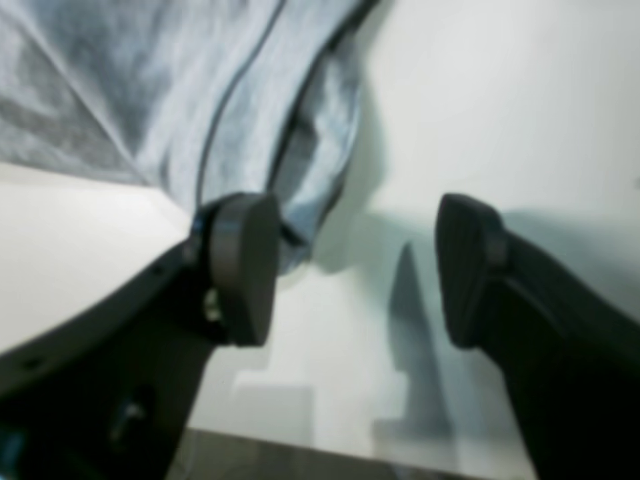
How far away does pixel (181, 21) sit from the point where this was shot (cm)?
around 15 cm

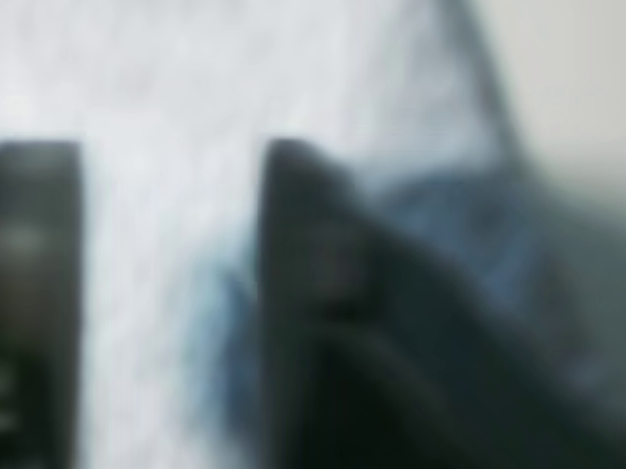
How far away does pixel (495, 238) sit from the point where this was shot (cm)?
around 15 cm

